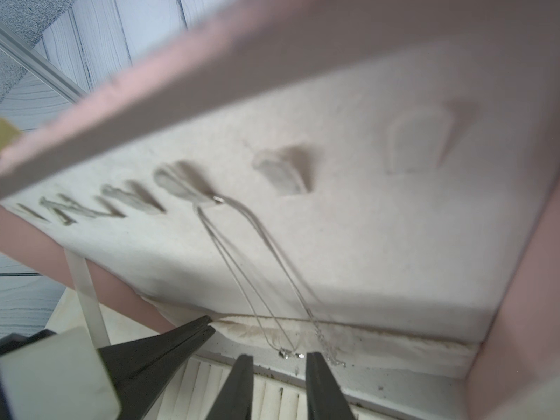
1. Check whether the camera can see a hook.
Yes
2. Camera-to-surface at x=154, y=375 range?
Roughly 12.5 cm
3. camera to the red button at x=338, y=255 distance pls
I can't find the red button in this picture.
